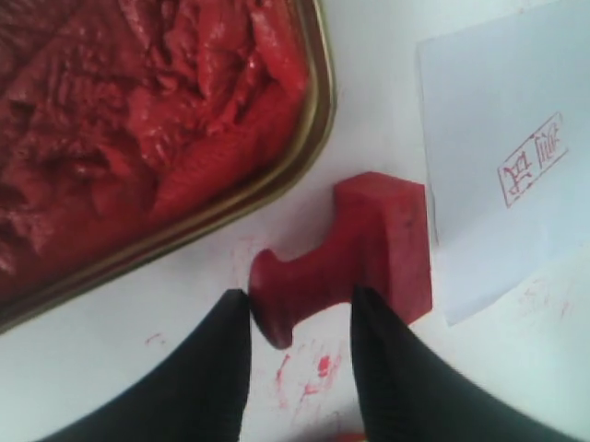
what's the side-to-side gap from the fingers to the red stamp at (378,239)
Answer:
2.1 centimeters to the right
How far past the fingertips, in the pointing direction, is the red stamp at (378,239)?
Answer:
0.9 centimeters
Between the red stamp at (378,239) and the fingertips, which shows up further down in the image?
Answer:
the fingertips
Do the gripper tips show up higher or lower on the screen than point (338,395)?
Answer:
higher
